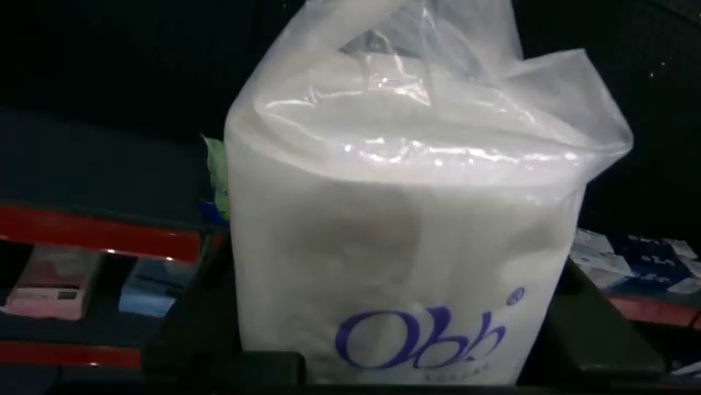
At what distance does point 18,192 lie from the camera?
0.37 meters

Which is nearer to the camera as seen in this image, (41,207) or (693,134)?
(41,207)

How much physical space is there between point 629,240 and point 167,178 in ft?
2.45

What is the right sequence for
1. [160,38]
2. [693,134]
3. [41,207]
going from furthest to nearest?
[693,134] > [160,38] > [41,207]

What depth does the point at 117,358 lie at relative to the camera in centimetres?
67.4

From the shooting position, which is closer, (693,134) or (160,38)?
(160,38)

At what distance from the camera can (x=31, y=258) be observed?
2.237 feet

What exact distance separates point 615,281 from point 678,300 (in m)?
0.18

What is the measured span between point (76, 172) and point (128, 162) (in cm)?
5.4

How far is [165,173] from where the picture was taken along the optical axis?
446mm

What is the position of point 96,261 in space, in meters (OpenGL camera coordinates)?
(-0.506, -0.127, -0.712)

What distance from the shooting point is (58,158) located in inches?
16.15

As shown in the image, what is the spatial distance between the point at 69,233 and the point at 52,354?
1.453 ft

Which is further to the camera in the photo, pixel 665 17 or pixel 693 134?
pixel 693 134

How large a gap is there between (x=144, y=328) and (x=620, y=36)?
39.65 inches

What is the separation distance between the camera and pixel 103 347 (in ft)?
2.17

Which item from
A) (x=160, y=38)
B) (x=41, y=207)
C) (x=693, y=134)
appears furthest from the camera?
(x=693, y=134)

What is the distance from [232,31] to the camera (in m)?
0.55

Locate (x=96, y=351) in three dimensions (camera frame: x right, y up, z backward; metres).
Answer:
(-0.469, -0.286, -0.660)

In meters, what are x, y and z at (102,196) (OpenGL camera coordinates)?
(-0.275, 0.002, -0.395)

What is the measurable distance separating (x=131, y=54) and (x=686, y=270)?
3.291ft

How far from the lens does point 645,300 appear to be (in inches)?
23.56

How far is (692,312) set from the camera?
0.64 metres
